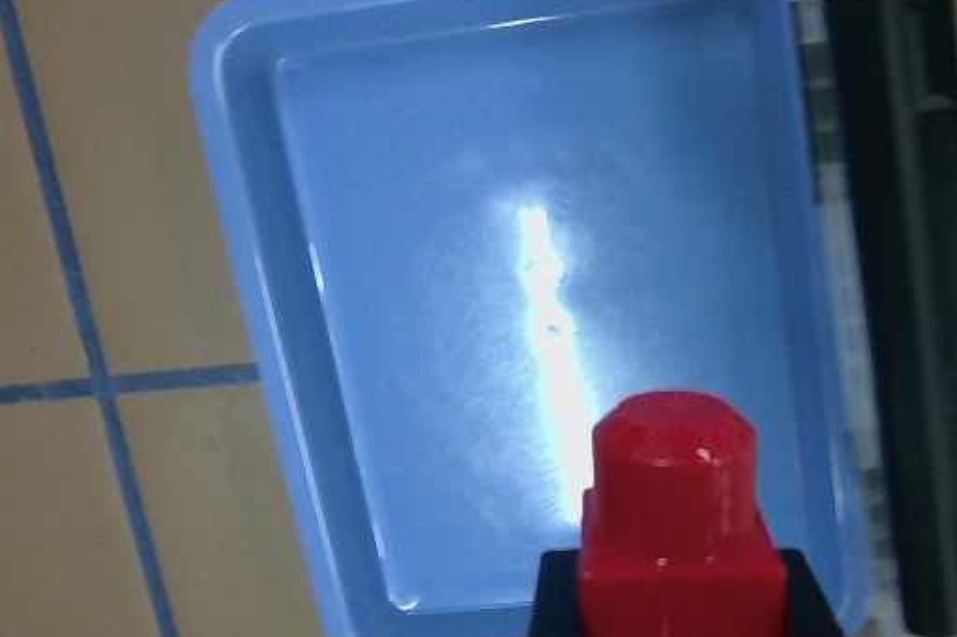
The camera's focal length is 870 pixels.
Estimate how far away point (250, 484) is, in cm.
41.7
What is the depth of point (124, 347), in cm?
40.3
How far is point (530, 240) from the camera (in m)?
0.38
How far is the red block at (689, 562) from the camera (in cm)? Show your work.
Physical size ≈ 3.1 cm
Edges: (577, 562), (783, 562)
Size in the image = 783 - 577 = 206 px
Depth = focal length · physical size / size in the image = 870 · 3.1 / 206 = 13.1 cm
